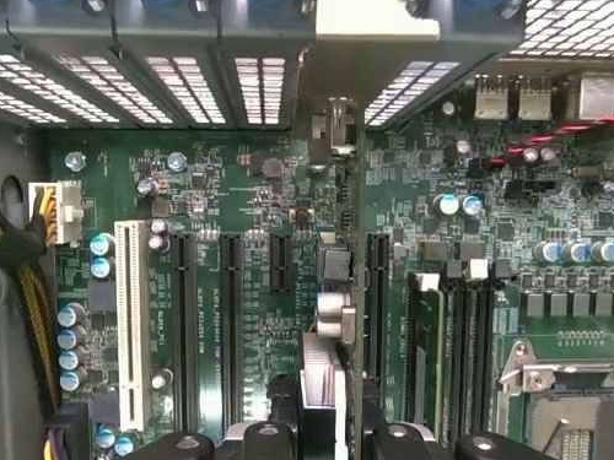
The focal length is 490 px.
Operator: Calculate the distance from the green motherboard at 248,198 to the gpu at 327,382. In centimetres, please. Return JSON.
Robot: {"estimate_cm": 10.0}
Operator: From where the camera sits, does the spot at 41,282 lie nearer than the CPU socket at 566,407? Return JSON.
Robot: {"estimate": true}
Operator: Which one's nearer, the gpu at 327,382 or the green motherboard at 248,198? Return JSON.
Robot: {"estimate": "gpu"}
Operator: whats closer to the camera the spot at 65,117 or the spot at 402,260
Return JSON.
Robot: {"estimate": "spot at 65,117"}
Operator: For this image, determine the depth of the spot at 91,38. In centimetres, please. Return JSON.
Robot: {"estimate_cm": 9.8}
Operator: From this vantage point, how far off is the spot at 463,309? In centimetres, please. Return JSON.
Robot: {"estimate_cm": 20.9}
